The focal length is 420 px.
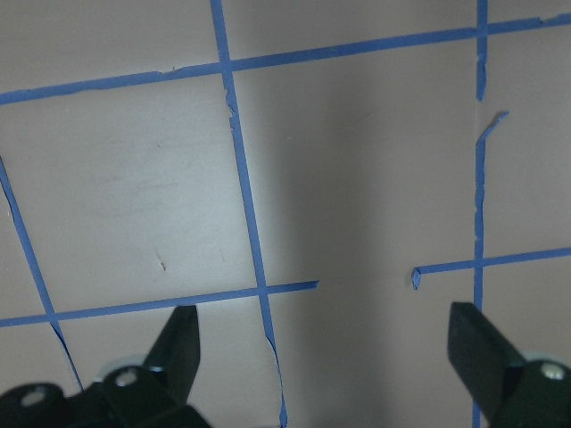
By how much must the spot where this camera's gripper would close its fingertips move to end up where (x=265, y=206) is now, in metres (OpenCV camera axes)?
(-0.040, -0.045, 0.273)

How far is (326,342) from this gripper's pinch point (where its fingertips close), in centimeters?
35.0

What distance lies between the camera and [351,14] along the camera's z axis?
1.237 ft

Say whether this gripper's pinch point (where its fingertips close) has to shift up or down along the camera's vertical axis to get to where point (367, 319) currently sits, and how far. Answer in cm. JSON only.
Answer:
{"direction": "down", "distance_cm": 8.5}

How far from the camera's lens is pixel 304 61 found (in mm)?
389

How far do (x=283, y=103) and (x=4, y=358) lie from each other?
1.434 feet

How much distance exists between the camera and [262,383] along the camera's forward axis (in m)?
0.506

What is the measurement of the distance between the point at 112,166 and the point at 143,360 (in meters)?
0.342

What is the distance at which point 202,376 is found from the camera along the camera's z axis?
19.71 inches

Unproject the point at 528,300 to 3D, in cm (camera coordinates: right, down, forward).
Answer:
(27.0, 10.1, 47.6)

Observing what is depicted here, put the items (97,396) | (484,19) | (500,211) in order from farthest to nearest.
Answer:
(500,211) → (484,19) → (97,396)

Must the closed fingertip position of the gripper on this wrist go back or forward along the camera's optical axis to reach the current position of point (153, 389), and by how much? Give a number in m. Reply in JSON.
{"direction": "back", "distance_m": 0.063}

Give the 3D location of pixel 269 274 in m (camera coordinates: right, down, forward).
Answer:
(-0.025, 0.068, 0.458)

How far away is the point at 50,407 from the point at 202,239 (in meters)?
0.354

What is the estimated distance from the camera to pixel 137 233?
1.432 ft

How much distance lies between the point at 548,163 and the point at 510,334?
205mm

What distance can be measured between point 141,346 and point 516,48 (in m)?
0.502

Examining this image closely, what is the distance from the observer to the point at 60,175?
0.414 meters

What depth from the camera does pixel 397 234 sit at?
447 mm

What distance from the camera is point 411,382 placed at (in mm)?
510

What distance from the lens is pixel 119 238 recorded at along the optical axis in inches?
17.25

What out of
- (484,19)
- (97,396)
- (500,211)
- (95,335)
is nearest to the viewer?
(97,396)

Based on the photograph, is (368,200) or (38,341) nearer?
(368,200)

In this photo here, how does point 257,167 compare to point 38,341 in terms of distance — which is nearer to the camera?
point 257,167

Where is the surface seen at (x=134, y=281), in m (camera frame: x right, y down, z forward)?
(-0.173, 0.075, 0.456)

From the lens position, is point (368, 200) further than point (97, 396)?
Yes

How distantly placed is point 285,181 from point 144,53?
0.177 meters
